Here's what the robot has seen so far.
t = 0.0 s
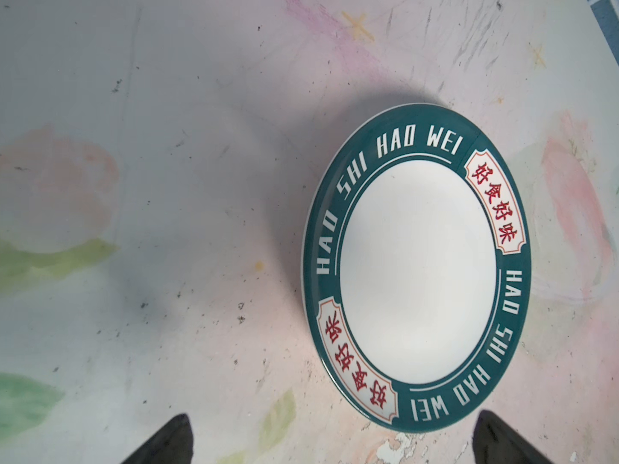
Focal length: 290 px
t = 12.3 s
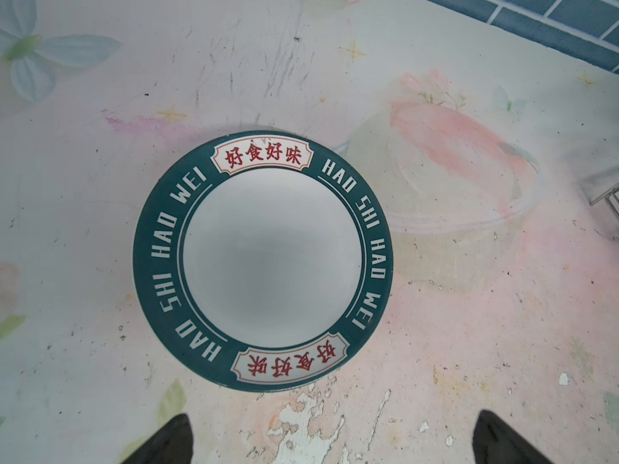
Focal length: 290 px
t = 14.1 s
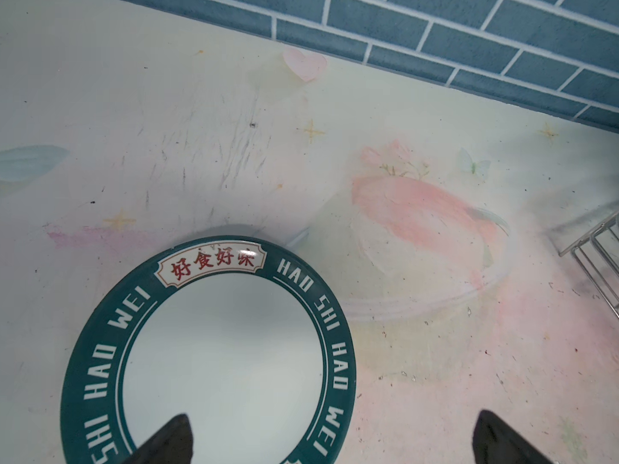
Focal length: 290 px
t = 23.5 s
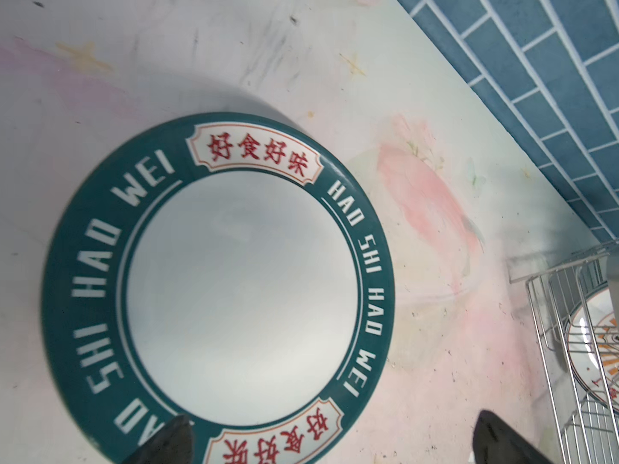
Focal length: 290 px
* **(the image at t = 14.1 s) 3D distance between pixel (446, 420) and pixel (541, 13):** 42.3 cm
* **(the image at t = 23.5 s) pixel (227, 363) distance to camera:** 16.5 cm
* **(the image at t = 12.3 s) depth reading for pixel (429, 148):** 29.9 cm
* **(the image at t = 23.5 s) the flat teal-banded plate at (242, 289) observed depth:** 17.8 cm
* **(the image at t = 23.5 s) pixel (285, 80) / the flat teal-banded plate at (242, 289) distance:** 15.3 cm
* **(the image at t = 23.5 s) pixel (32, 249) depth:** 14.2 cm
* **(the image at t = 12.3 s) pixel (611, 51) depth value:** 40.5 cm
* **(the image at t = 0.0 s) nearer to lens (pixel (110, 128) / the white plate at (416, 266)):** pixel (110, 128)
